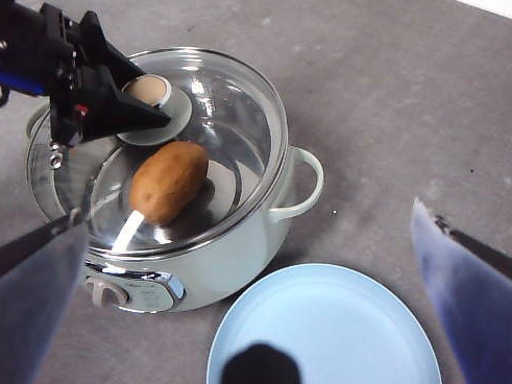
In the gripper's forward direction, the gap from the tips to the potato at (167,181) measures 290 mm.
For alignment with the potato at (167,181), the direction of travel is left.
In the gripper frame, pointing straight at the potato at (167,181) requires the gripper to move down.
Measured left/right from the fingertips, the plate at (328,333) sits 72 mm right.
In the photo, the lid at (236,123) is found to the left of the gripper.
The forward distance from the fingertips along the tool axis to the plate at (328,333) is 232 mm.
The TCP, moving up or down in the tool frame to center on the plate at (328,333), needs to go 267 mm down.
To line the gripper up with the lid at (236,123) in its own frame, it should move 18 mm left and 104 mm down.
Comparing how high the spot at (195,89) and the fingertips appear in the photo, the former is higher.
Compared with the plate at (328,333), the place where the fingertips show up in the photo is higher.
